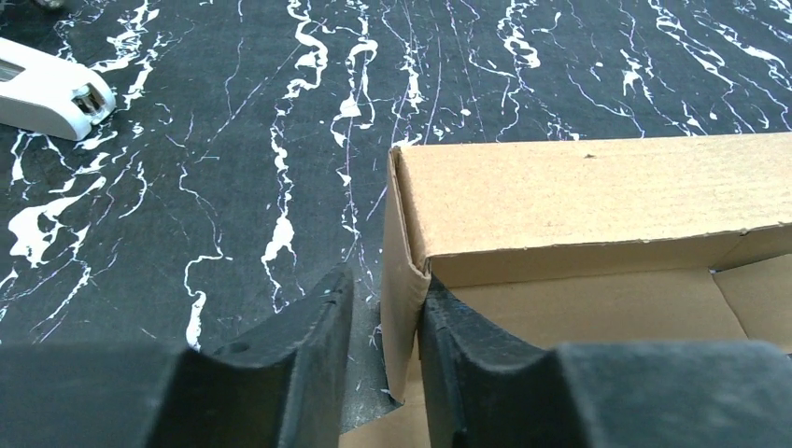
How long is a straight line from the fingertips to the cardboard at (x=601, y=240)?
That's about 0.074 m.
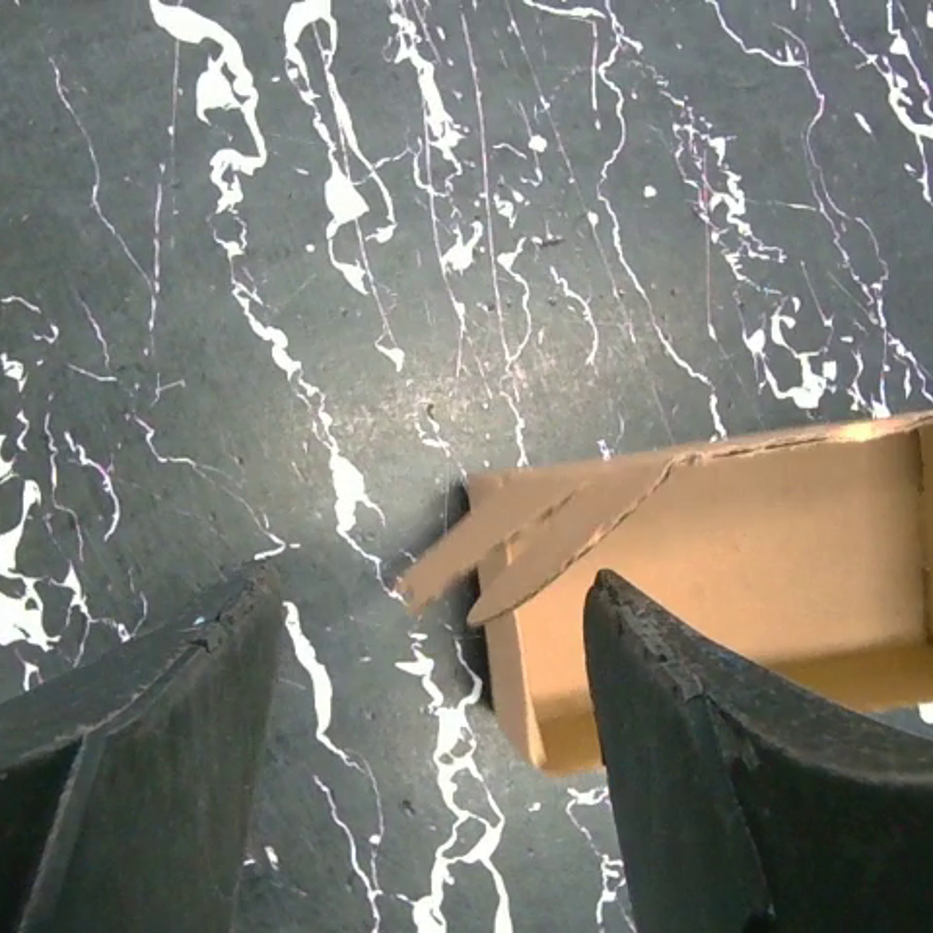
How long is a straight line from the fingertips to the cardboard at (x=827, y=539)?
That's about 0.240 m.
